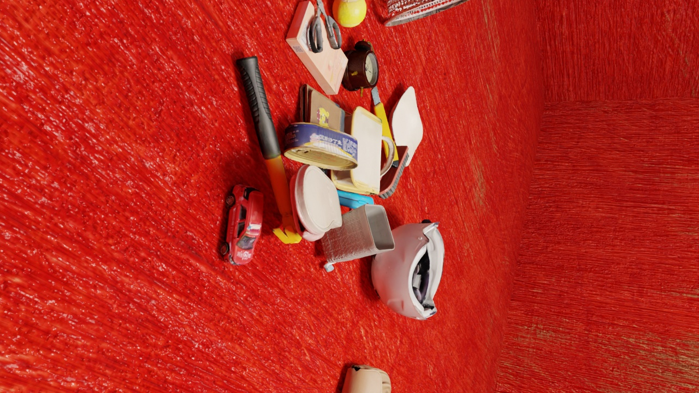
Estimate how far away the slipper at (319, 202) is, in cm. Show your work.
Edges: (304, 164), (318, 239)
Physical size across the view: about 12.3 cm
Apparent size = sqrt((318 - 304)^2 + (239 - 164)^2) = 76 px
Focal length: about 500 px
Distance from the camera = focal length * physical size / apparent size = 500 * 12.3 / 76 = 80.9 cm
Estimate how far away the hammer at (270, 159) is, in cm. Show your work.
Edges: (246, 57), (289, 243)
Physical size across the view: about 29.7 cm
Apparent size = sqrt((289 - 246)^2 + (243 - 57)^2) = 191 px
Distance from the camera = focal length * physical size / apparent size = 500 * 29.7 / 191 = 77.7 cm
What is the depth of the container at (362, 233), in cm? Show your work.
Edges: (321, 242), (389, 224)
Physical size across the view: about 13.5 cm
Apparent size = sqrt((389 - 321)^2 + (242 - 224)^2) = 70 px
Distance from the camera = focal length * physical size / apparent size = 500 * 13.5 / 70 = 96.4 cm
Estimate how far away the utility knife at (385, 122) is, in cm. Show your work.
Edges: (372, 88), (395, 166)
Physical size across the view: about 18.3 cm
Apparent size = sqrt((395 - 372)^2 + (166 - 88)^2) = 81 px
Distance from the camera = focal length * physical size / apparent size = 500 * 18.3 / 81 = 113.0 cm
